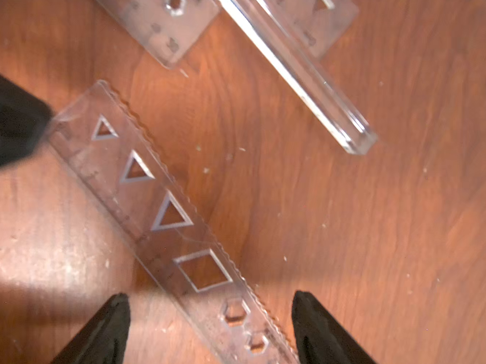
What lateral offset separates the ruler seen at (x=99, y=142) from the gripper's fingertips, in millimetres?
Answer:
45 mm left
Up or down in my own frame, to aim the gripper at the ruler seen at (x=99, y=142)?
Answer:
Up
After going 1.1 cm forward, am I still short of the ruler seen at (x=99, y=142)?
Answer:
Yes
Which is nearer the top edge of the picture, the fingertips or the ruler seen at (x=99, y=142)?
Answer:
The ruler seen at (x=99, y=142)
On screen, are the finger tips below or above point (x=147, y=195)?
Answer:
Below
